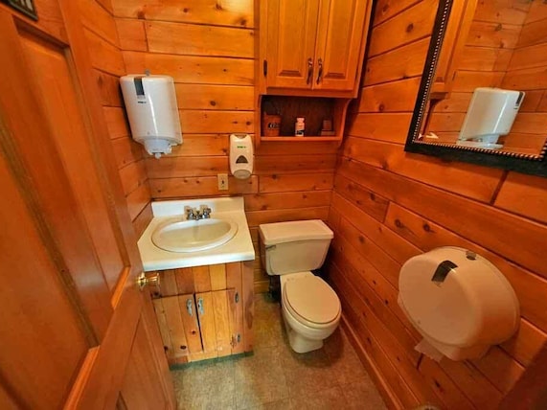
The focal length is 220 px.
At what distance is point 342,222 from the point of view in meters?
1.57

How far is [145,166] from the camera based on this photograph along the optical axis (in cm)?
132

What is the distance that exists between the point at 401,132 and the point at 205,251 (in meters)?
1.08

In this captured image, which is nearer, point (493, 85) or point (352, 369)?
point (493, 85)

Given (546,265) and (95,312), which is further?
(546,265)

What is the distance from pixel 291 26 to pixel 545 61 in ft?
2.98

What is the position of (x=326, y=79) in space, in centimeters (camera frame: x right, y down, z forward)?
(27, -66, 117)

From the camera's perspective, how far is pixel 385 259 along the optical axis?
3.87 ft

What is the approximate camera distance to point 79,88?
0.48 metres

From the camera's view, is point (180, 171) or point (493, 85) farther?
point (180, 171)

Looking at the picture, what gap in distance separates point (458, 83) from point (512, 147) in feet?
1.00

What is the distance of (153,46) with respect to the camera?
3.68 ft

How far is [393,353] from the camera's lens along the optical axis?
1.17m

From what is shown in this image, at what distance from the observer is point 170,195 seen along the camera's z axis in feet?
4.64

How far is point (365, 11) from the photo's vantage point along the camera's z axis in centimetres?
107

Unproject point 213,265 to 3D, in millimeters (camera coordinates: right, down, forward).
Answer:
(-300, 300, 1079)

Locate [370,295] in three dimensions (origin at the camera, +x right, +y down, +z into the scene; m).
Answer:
(0.57, 0.54, 1.33)

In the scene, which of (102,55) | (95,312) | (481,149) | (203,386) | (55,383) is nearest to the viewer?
(55,383)

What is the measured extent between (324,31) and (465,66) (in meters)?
0.63

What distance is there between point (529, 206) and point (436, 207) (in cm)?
26

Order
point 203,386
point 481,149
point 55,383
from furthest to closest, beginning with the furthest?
point 203,386
point 481,149
point 55,383

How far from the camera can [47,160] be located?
1.20 ft

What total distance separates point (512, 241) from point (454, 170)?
28cm
